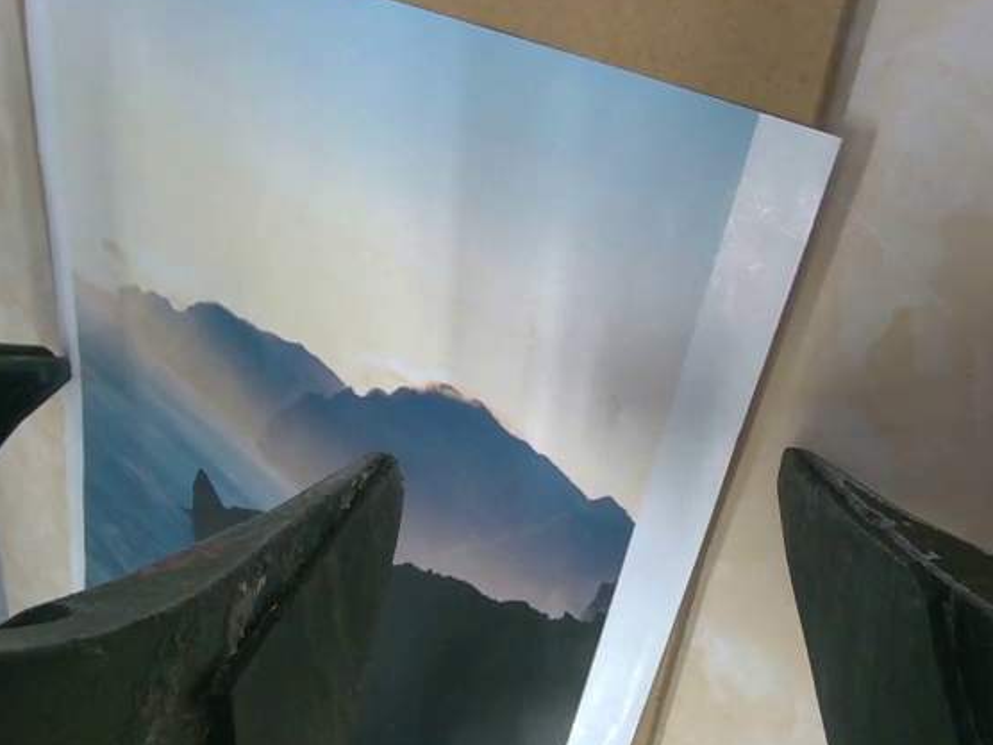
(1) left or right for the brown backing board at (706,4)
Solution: right
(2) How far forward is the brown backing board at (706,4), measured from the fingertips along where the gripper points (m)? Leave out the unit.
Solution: 0.058
